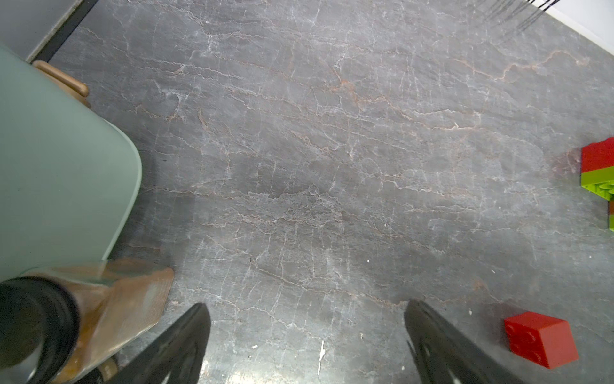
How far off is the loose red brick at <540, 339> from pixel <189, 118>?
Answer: 15.4 inches
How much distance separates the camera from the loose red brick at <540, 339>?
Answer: 8.0 inches
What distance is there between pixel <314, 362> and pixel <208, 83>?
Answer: 10.7 inches
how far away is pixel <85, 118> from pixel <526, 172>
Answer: 17.7 inches
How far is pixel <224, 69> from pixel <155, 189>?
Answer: 5.3 inches
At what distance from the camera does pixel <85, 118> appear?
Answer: 5.4 inches
